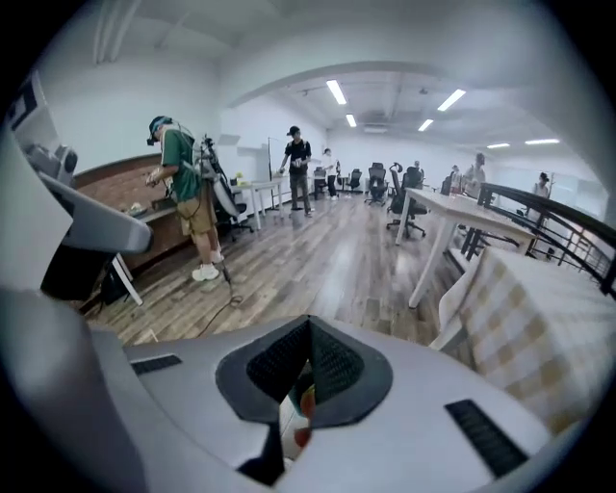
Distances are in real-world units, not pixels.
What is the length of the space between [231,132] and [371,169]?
369.6 cm

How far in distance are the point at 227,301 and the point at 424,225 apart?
3669 mm

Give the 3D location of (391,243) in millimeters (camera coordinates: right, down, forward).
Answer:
(1188, -29, 1966)

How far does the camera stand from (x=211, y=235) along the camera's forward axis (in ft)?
4.693

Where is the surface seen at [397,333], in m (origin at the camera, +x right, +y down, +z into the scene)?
(0.579, 0.589, 0.796)

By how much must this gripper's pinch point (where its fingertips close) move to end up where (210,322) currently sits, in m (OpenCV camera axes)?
(-0.733, 0.519, 0.777)

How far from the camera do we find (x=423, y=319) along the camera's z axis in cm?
85.3

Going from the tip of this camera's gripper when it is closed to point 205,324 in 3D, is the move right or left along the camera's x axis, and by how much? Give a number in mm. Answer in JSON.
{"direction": "left", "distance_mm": 761}

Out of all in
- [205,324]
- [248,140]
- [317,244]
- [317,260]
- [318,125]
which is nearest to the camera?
[205,324]

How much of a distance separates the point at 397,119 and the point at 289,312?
7.510 meters

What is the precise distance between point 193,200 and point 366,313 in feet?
5.471

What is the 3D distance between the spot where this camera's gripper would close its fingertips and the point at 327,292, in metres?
1.145

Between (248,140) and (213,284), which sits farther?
(248,140)

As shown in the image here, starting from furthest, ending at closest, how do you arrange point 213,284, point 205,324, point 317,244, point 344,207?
1. point 344,207
2. point 317,244
3. point 213,284
4. point 205,324

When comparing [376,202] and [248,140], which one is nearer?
[248,140]

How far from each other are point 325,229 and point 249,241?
1.250 m

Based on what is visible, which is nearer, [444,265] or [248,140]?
[444,265]

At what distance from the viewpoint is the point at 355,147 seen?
5658mm

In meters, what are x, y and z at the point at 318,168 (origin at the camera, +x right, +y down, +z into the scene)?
(0.340, -3.225, 5.659)

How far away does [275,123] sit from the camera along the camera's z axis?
3.062 m

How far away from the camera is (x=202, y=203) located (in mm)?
1115

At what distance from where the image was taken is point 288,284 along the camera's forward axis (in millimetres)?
1279

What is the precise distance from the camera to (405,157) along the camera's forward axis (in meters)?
4.914

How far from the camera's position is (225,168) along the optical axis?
89.74 inches

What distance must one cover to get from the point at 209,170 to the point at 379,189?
4.246 meters

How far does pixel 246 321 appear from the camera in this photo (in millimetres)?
926

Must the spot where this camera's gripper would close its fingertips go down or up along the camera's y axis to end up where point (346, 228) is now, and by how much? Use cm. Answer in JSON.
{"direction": "up", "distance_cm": 34.2}
